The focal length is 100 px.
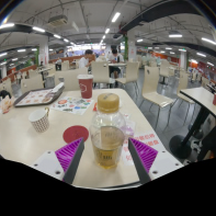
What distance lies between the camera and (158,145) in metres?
0.255

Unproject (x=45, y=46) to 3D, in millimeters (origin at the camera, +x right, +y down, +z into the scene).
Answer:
(-4328, -4178, 4438)

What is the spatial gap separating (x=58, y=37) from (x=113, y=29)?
392.6cm

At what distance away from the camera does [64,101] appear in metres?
0.500

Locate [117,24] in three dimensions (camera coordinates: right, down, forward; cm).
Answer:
(67.9, -547.3, 445.1)

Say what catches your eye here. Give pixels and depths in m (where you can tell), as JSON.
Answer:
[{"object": "red cup", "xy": [86, 87], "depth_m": 0.490}, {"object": "clear plastic bottle", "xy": [108, 138]}, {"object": "round red coaster", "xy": [76, 134], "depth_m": 0.300}, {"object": "pale table", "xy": [16, 140]}, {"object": "white patterned cup", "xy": [38, 119], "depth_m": 0.263}]

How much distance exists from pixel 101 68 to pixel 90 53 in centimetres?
104.7

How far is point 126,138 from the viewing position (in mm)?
269

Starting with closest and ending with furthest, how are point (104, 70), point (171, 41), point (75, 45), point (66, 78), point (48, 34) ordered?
point (66, 78)
point (104, 70)
point (48, 34)
point (171, 41)
point (75, 45)

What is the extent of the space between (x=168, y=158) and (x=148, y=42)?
8696 millimetres

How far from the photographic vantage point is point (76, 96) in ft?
1.856

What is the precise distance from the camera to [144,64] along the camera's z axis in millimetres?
5672

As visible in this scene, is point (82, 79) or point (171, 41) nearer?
point (82, 79)

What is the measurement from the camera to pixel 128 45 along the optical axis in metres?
5.301

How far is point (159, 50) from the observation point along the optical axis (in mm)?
5964

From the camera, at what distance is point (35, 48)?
4.154 meters

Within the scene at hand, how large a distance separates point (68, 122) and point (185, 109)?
8.394 feet

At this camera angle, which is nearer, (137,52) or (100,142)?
(100,142)
